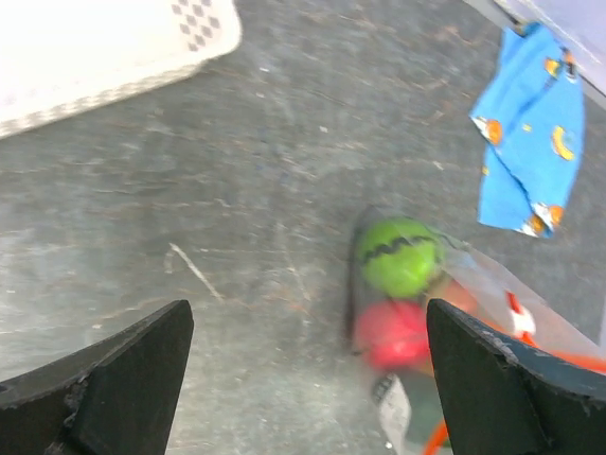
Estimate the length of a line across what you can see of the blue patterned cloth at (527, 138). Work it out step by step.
True size ≈ 28.5 cm
Edge pixels: (527, 25), (527, 233)
Size in the image = 233 − 25 = 208 px
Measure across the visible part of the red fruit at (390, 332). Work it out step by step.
True size ≈ 6.1 cm
Edge pixels: (387, 301), (394, 368)
Size in the image = √((394 − 387)² + (368 − 301)²) = 67 px
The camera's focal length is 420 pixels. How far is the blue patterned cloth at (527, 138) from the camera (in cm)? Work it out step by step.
Depth = focal length × true size ÷ size in the image = 420 × 28.5 ÷ 208 = 57.5 cm
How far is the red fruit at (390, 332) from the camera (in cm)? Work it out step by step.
Depth = focal length × true size ÷ size in the image = 420 × 6.1 ÷ 67 = 38.2 cm
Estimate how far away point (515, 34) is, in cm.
55.3
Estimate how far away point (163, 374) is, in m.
0.121
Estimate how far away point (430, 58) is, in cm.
48.2
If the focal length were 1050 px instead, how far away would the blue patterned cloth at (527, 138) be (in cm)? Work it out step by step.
Depth = focal length × true size ÷ size in the image = 1050 × 28.5 ÷ 208 = 143.9 cm
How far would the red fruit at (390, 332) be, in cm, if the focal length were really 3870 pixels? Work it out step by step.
Depth = focal length × true size ÷ size in the image = 3870 × 6.1 ÷ 67 = 352.3 cm
